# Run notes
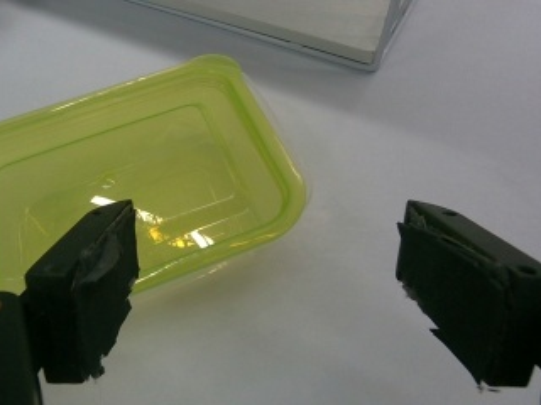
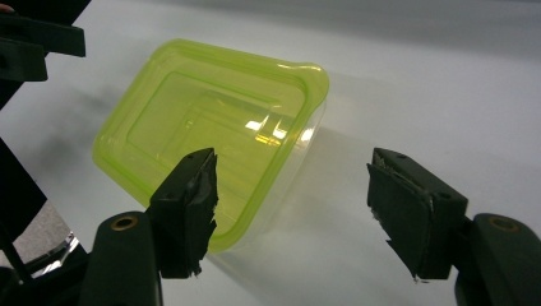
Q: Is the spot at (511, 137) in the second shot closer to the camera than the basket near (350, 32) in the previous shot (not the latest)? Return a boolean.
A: True
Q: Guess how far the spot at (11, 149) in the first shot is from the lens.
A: 6.4 inches
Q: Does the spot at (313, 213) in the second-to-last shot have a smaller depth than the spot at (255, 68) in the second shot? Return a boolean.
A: False
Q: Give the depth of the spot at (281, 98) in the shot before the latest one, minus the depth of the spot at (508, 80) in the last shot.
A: 3.7 inches
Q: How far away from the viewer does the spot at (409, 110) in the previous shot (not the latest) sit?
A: 9.4 inches
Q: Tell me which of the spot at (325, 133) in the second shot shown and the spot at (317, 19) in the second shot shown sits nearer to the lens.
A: The spot at (325, 133) in the second shot shown
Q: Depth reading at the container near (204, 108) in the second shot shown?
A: 9.4 inches
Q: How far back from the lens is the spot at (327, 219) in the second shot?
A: 6.5 inches
